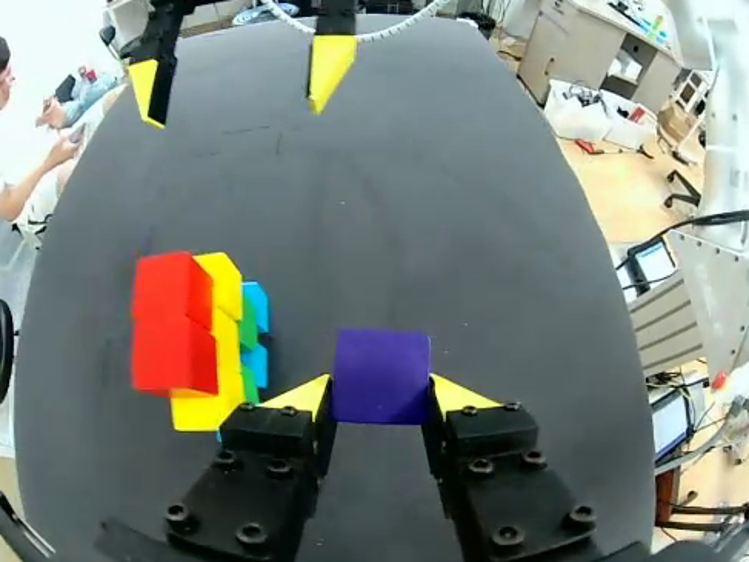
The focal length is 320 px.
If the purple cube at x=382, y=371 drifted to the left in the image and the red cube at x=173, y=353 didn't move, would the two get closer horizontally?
yes
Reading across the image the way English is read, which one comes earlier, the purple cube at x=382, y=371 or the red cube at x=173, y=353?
the red cube
